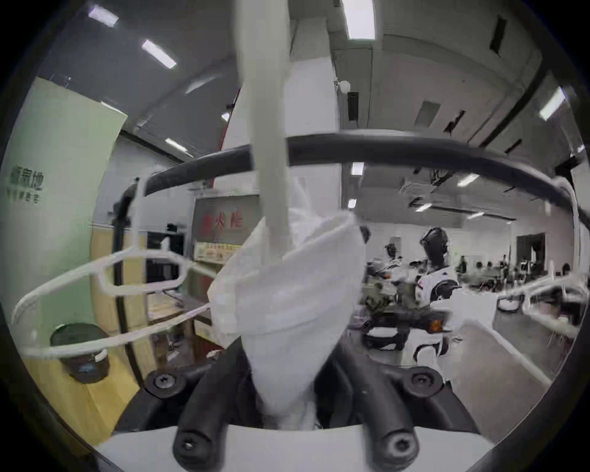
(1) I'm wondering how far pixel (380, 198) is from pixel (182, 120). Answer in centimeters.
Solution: Around 659.3cm, point to point.
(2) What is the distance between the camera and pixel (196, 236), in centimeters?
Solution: Maybe 104.7cm.
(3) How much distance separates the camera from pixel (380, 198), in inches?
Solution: It's roughly 225.9in from the lens.
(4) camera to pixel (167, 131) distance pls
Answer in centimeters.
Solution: Around 321.7cm.
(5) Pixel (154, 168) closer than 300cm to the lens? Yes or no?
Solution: No
